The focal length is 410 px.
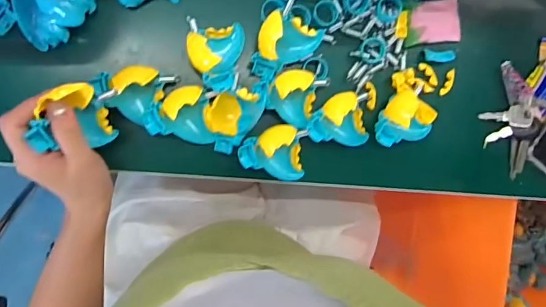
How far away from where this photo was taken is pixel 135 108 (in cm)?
40.4

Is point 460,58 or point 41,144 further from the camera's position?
point 460,58

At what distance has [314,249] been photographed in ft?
1.976

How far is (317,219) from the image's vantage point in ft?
2.086

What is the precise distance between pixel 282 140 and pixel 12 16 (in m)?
0.280

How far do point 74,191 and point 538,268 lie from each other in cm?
131.2

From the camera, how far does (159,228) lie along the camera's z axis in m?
0.577

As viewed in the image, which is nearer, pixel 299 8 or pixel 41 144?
pixel 41 144

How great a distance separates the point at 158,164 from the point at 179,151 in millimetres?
28

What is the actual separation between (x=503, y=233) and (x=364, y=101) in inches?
10.48

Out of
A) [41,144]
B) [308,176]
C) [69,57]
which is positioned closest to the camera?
[41,144]

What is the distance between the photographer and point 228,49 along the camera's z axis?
41.6cm

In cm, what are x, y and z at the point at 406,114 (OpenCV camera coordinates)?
(13.4, -3.9, 41.7)

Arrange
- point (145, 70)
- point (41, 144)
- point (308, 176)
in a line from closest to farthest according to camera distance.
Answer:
point (41, 144), point (145, 70), point (308, 176)

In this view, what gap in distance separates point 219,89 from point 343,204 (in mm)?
314

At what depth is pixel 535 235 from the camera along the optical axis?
3.994ft

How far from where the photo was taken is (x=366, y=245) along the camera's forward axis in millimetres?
639

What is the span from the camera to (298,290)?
28.0cm

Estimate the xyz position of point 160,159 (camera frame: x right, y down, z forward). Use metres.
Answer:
(-0.124, 0.006, 0.459)

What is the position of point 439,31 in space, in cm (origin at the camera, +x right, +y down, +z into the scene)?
(18.2, -13.3, 45.2)

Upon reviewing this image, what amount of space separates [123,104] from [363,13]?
0.264 metres

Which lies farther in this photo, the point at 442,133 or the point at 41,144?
the point at 442,133

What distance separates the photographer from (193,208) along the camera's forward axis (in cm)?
58.8
